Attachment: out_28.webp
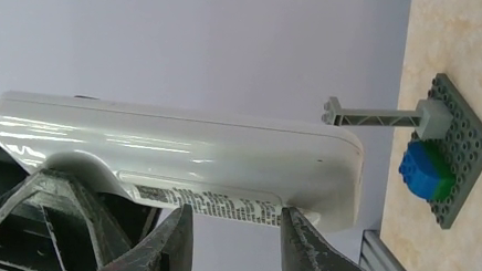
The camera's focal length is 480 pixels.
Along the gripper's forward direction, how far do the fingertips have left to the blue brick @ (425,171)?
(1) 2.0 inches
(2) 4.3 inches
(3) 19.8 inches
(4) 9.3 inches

(4)

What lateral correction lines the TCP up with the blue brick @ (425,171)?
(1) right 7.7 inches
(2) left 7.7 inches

(1)

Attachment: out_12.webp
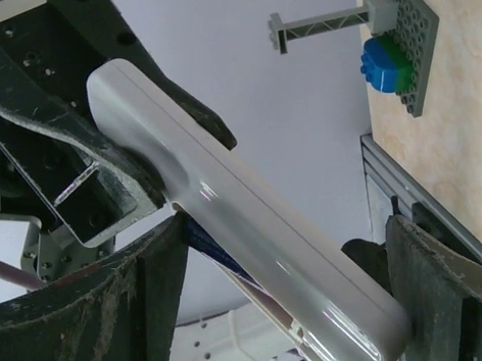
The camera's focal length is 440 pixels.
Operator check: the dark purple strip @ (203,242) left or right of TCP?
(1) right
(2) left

(2)

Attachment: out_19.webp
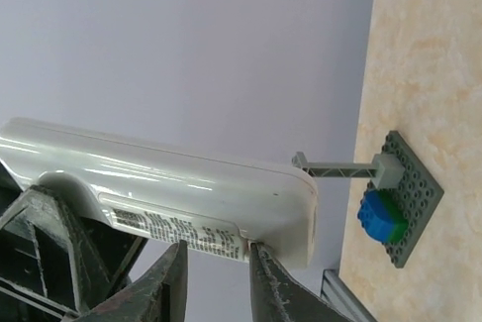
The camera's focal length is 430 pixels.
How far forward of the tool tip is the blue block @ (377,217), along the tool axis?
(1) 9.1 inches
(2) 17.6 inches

(1)

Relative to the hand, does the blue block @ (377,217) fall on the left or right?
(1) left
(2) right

(2)

